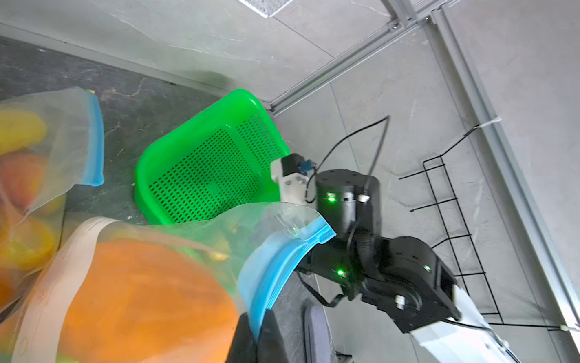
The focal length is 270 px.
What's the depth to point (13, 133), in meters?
0.243 meters
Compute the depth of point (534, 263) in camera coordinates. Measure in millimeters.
595 millimeters
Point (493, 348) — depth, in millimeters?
288 millimeters
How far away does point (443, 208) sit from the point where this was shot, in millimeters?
680 millimeters
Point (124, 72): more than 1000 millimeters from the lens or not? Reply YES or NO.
NO
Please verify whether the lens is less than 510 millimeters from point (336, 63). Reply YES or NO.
NO
